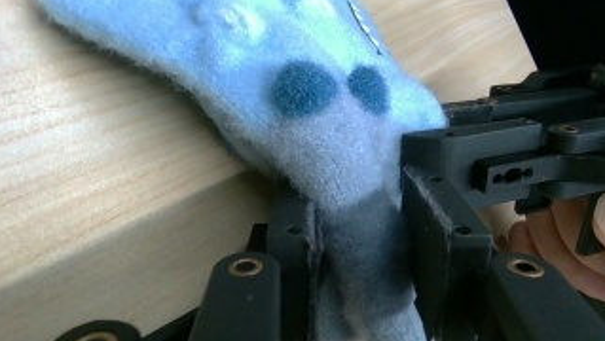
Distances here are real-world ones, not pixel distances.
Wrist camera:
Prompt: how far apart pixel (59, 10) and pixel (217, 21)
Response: about 2.8 cm

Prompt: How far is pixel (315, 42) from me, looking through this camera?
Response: about 9.3 cm

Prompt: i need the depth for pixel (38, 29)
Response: about 8.3 cm

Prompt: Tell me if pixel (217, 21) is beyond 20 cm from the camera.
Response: nope

